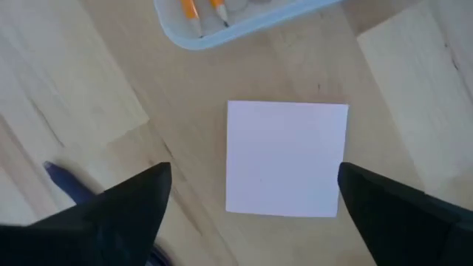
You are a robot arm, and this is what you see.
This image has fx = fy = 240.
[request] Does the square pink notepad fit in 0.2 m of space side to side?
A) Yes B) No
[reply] A
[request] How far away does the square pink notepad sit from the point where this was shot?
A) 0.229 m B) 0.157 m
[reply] B
